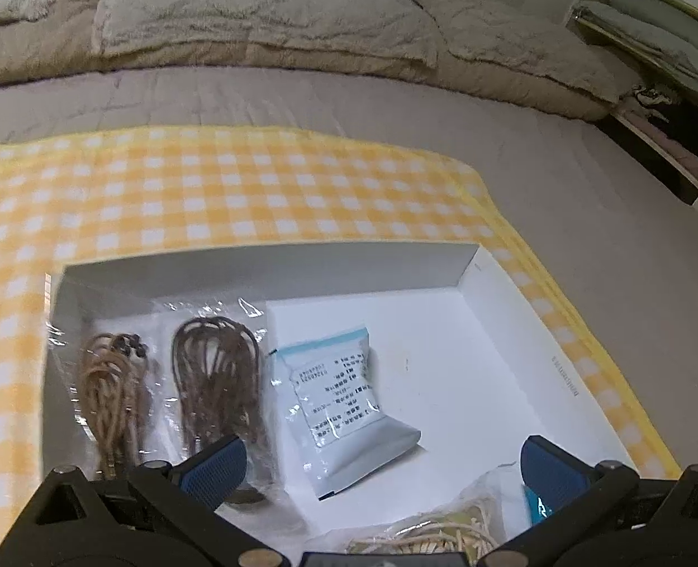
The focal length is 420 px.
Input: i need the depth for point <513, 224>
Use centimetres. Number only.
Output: 50.0
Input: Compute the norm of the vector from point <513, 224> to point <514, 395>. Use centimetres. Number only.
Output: 27.8
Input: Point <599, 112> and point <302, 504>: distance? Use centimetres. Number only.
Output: 141.0
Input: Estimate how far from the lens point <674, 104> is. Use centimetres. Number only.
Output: 105.0
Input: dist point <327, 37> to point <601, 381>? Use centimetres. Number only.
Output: 74.6
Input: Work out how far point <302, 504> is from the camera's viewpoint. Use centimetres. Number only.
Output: 19.6
